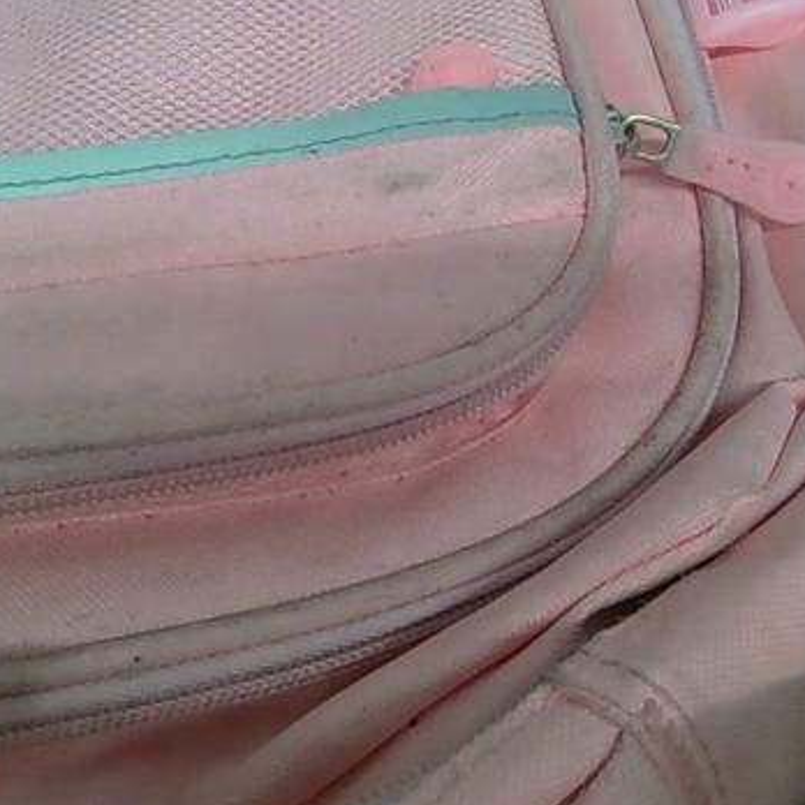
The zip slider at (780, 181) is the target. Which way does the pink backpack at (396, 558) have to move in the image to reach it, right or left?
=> right
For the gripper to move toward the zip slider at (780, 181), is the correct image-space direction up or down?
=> up
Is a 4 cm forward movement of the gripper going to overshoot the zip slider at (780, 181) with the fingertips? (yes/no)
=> no
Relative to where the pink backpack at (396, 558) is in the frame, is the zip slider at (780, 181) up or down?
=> up
